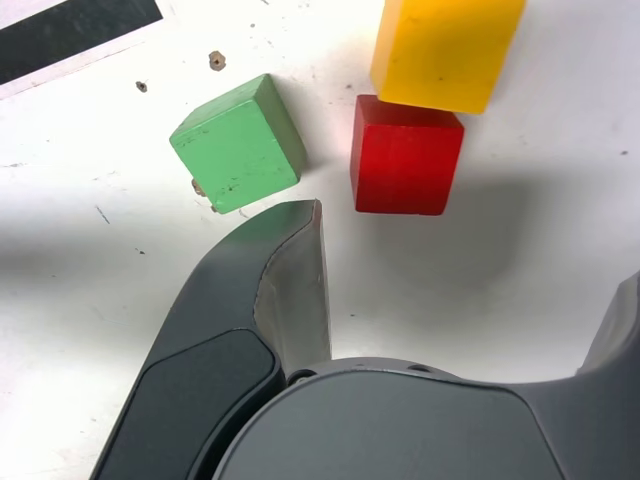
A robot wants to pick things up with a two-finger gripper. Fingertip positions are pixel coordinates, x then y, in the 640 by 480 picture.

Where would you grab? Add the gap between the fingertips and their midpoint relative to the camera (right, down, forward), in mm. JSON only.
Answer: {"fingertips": [[158, 115], [332, 160]], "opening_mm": 83, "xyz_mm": [-33, -48, 183]}

